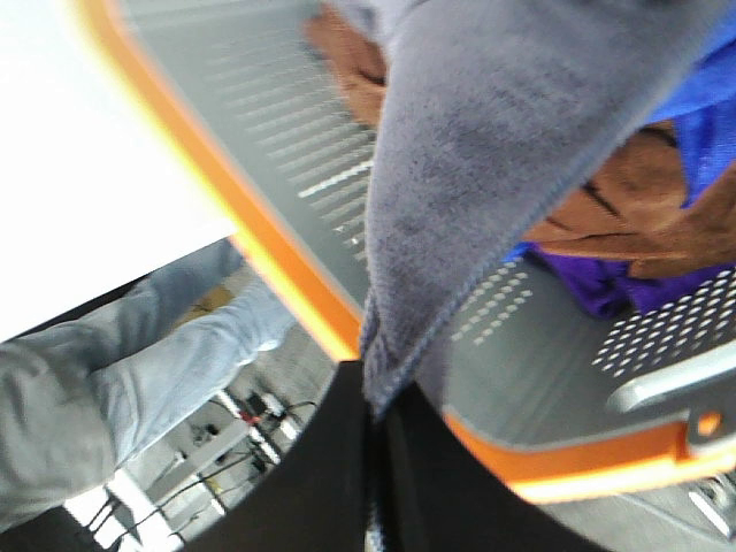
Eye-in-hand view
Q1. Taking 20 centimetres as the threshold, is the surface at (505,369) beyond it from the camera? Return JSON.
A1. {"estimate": true}

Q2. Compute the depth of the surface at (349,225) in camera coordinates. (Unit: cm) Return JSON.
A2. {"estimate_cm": 35.2}

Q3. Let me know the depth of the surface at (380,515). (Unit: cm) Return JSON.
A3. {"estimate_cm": 10.5}

